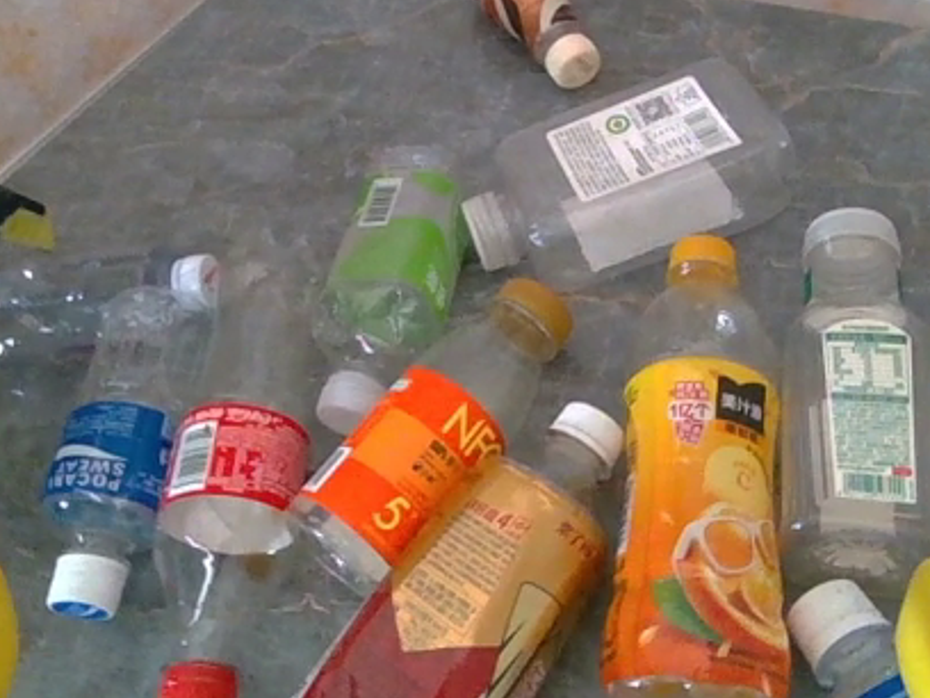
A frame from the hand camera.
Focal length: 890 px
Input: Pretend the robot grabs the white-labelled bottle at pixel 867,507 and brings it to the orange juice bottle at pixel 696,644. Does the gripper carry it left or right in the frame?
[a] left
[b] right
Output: a
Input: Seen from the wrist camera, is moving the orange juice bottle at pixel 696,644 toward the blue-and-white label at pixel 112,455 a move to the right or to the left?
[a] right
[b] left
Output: b
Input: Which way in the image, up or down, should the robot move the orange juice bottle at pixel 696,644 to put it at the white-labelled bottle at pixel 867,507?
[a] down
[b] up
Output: b
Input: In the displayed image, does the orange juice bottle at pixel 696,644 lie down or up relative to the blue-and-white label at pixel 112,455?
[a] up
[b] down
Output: b
